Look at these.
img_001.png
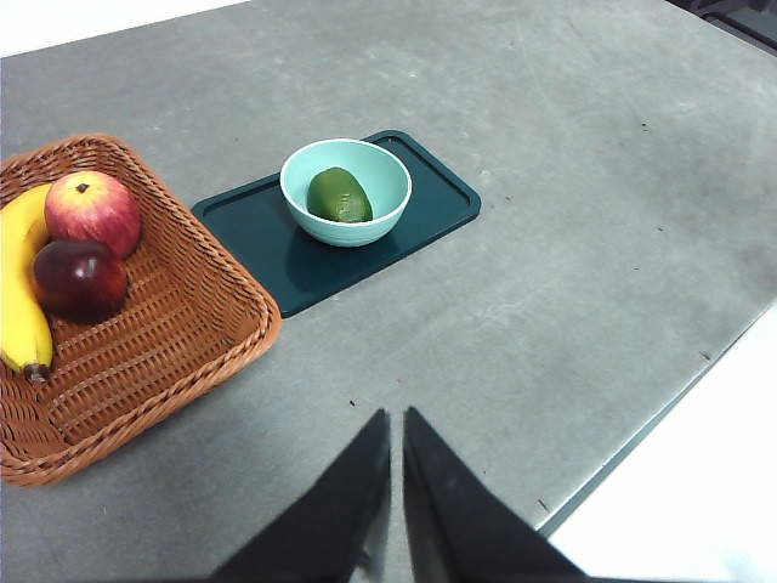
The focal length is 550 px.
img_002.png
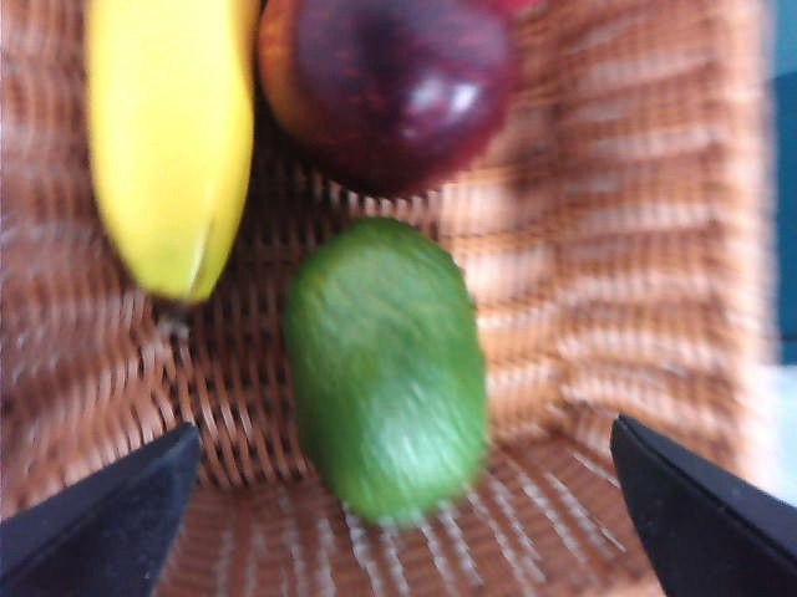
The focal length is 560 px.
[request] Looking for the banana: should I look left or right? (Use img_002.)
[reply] left
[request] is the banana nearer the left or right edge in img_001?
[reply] left
